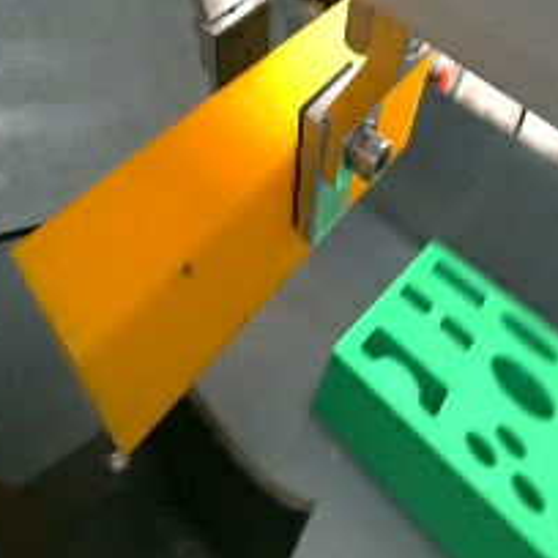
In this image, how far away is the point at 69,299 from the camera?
0.090m

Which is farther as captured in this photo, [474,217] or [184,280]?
[474,217]

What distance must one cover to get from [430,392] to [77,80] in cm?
37.6

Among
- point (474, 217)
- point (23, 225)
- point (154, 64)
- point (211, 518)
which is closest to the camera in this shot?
point (211, 518)

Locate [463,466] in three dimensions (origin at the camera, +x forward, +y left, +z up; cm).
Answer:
(27.6, -11.6, -8.8)

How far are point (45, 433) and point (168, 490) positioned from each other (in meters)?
0.079

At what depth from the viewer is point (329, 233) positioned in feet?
1.727

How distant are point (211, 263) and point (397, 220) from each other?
508mm

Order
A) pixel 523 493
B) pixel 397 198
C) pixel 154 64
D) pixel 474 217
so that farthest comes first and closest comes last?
1. pixel 397 198
2. pixel 474 217
3. pixel 154 64
4. pixel 523 493

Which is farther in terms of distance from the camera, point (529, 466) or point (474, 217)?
point (474, 217)

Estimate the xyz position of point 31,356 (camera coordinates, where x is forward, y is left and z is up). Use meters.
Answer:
(0.279, 0.167, -0.040)

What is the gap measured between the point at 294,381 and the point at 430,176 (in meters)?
0.323

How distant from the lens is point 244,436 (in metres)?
0.299

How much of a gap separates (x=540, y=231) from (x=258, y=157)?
0.495 m

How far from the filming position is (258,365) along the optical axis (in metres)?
0.346

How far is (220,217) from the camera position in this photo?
10.4 centimetres

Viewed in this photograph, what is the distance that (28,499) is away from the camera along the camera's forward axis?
21.8cm

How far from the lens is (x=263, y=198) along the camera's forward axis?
0.114m

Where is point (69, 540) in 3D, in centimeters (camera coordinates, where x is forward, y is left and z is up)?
(21.3, 10.6, -9.9)

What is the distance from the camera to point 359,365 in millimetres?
305

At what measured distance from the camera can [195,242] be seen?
10.0 cm

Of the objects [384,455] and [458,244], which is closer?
[384,455]

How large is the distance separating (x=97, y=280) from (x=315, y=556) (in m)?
0.220
